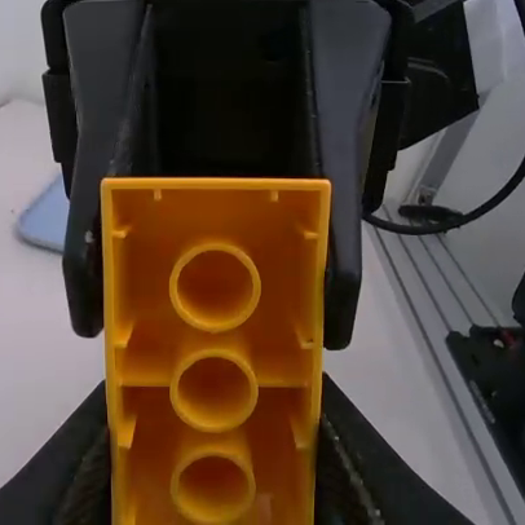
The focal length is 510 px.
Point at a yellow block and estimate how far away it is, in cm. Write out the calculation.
Location: (216, 260)
Endpoints: (106, 351), (321, 351)
Span in pixels = 321 − 106 = 215 px
Physical span ≈ 3.2 cm
Depth = focal length × physical span / span in pixels = 510 × 3.2 / 215 = 7.6 cm
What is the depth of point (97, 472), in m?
0.069
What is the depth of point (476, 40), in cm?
22.5
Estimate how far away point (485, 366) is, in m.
0.535
